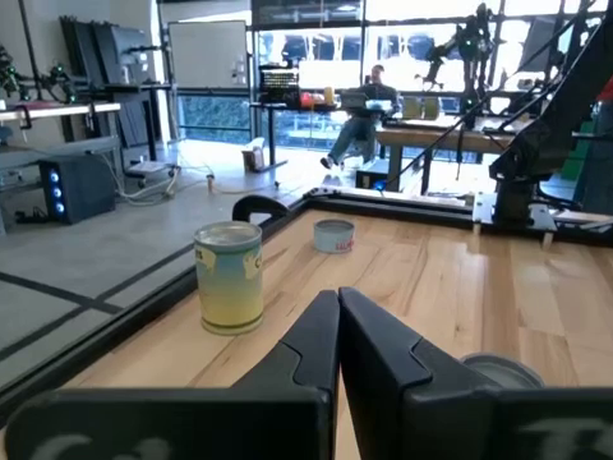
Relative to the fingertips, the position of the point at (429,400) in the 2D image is lower.
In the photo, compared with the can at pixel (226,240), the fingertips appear lower.
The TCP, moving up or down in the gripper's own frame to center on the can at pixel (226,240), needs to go 8.6 centimetres down.
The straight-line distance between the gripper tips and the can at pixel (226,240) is 29.9 centimetres.
